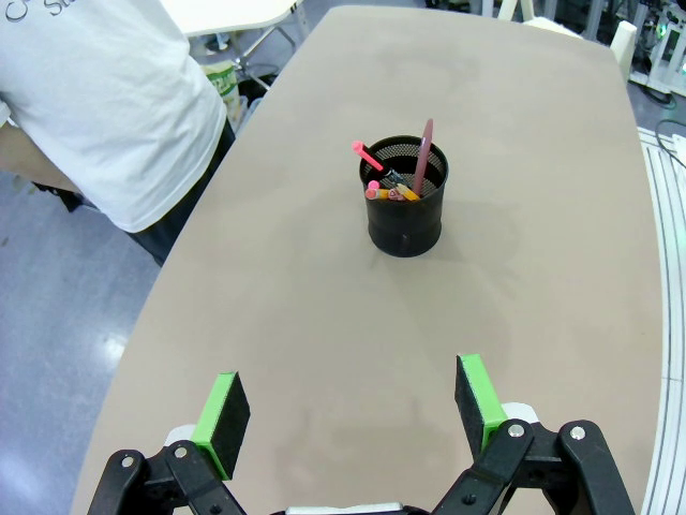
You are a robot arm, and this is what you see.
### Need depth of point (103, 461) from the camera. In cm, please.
About 35.3 cm.

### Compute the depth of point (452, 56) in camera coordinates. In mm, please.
About 577 mm.

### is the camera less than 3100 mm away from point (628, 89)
Yes.

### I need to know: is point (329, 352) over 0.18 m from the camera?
Yes.

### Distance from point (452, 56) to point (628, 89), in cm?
About 193.5 cm.

